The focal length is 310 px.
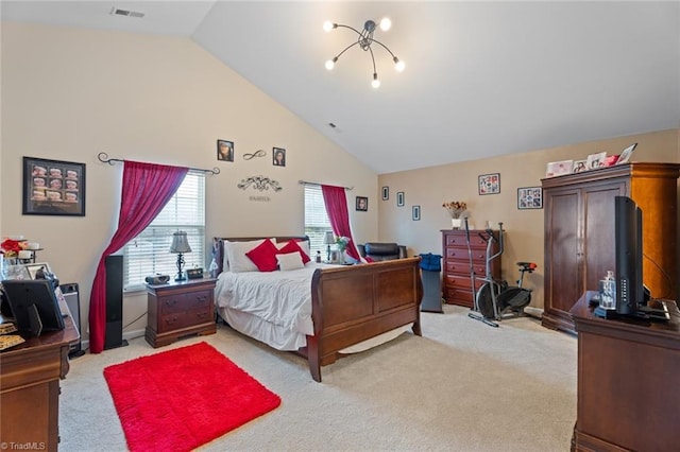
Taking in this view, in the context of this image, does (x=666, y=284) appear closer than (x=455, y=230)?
Yes

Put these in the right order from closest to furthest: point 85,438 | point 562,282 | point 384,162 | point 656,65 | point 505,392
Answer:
1. point 85,438
2. point 505,392
3. point 656,65
4. point 562,282
5. point 384,162

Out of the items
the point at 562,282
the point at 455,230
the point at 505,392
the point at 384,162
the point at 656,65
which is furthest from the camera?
the point at 384,162

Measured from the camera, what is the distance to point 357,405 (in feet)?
7.63

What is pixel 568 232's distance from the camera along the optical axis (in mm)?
3920

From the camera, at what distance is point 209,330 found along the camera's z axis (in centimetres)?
391

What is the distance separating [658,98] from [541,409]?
3539 millimetres

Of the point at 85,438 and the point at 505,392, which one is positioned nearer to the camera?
the point at 85,438

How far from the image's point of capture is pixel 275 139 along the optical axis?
5.09m

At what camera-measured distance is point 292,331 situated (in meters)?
2.95

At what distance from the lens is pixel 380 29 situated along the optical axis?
11.1 feet

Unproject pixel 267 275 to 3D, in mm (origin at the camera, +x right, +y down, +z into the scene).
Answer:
(-899, 610, 3855)

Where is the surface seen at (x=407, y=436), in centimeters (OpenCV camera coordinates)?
(43, 133, 197)

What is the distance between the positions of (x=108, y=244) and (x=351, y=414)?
128 inches

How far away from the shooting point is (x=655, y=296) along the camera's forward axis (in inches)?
127

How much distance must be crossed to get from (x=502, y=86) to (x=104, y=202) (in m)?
4.84

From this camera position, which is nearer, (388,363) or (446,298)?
(388,363)

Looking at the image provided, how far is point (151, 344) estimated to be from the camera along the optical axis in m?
3.54

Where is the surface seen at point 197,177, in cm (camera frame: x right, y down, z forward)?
(-198, -67, 432)

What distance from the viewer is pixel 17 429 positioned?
44.9 inches

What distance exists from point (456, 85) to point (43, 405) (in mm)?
4481

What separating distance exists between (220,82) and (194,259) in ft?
8.34

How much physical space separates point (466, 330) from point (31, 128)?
5.34m
